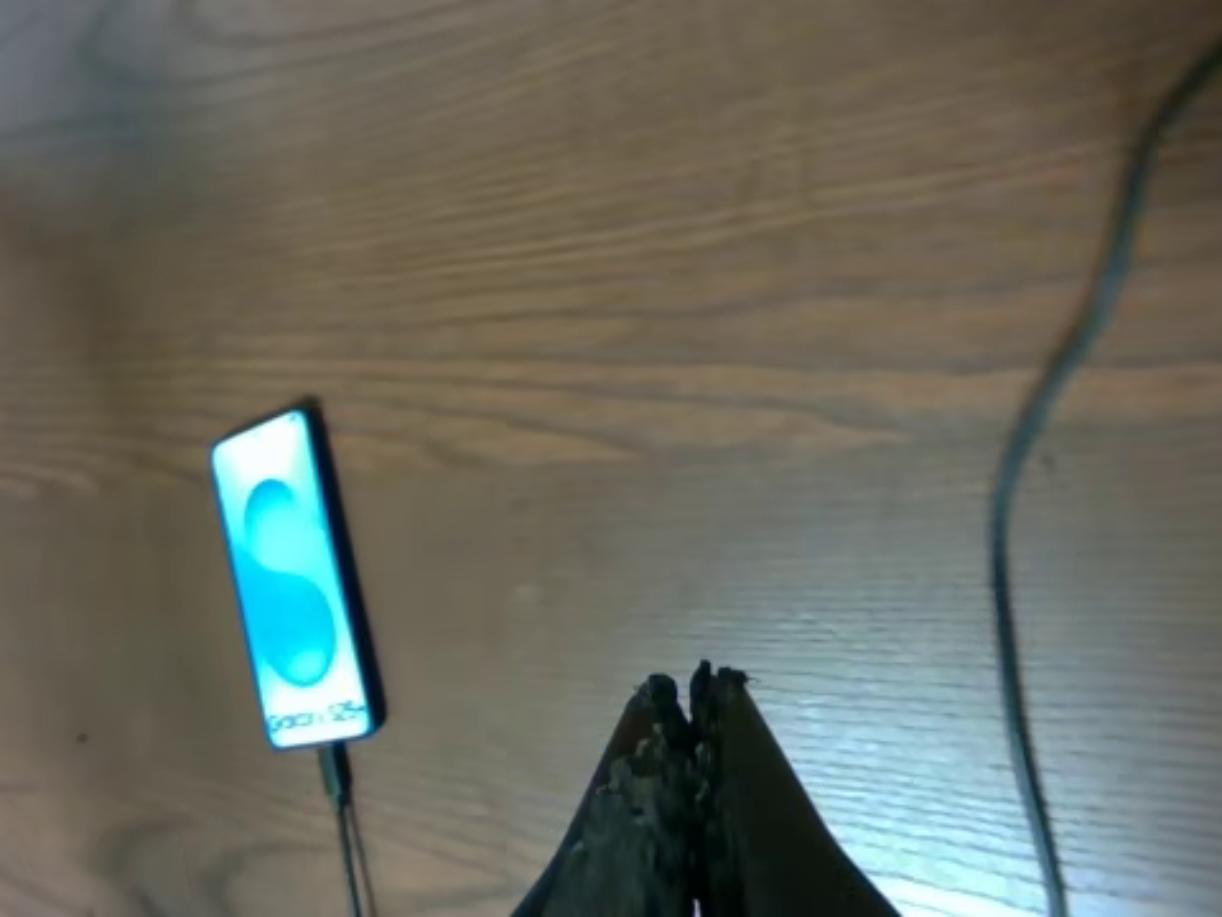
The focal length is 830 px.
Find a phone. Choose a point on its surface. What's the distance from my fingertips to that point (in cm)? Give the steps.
Where the fingertips would meet: at (659, 758), depth ≈ 9.5 cm
Phone: at (304, 622), depth ≈ 39.0 cm
Forward = object depth - fingertip depth = 39.0 - 9.5 = 29.5 cm
Right of the fingertips ≈ -16.9 cm
Down from the fingertips ≈ 4.5 cm
Total distance = sqrt(forward^2 + right^2 + down^2) = sqrt(29.5^2 + (-16.9)^2 + 4.5^2) = 34.3 cm
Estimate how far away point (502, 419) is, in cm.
34.9
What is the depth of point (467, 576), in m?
0.358
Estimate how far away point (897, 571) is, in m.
0.280
